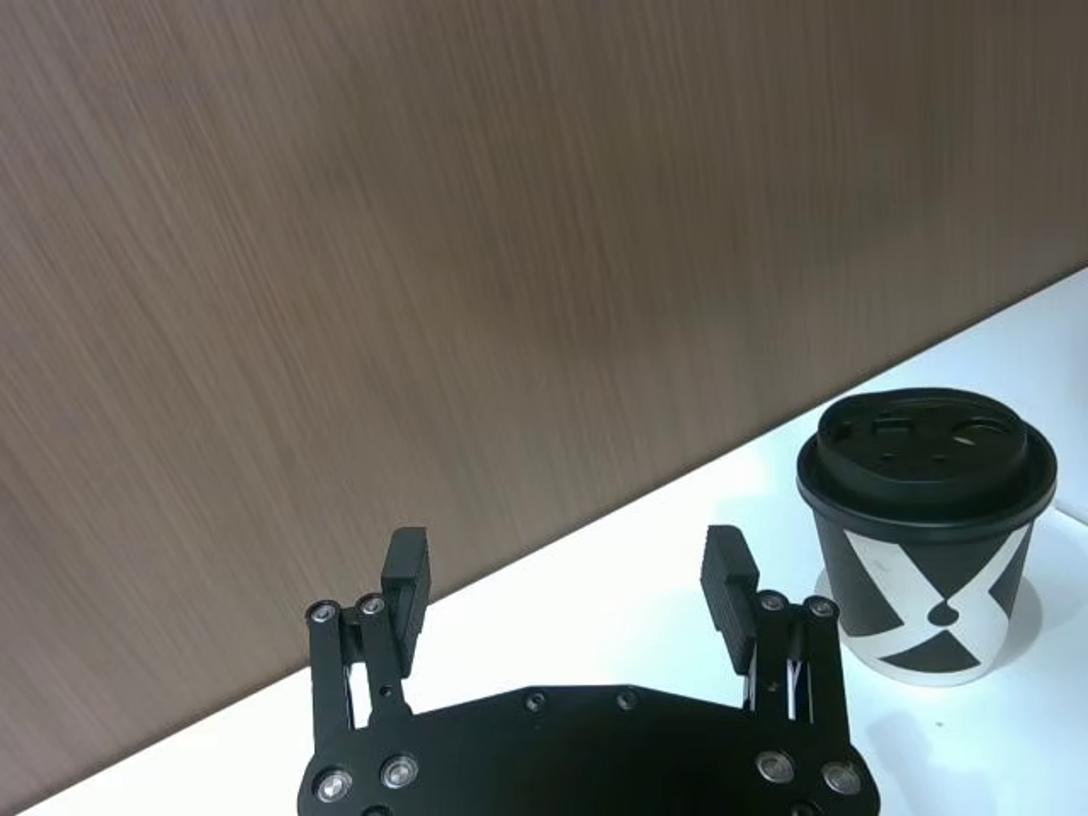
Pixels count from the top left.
End to end, the cup spans about 12 centimeters.
